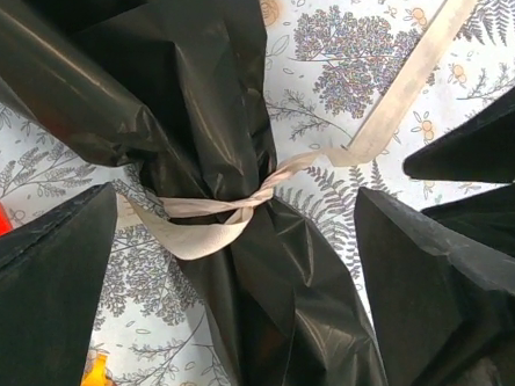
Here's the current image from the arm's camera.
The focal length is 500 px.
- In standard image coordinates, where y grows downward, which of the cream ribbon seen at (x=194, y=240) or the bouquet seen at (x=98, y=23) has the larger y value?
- The cream ribbon.
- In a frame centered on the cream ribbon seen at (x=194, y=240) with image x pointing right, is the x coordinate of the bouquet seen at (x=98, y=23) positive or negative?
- Negative.
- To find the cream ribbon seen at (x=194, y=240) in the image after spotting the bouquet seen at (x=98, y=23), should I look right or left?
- Right.
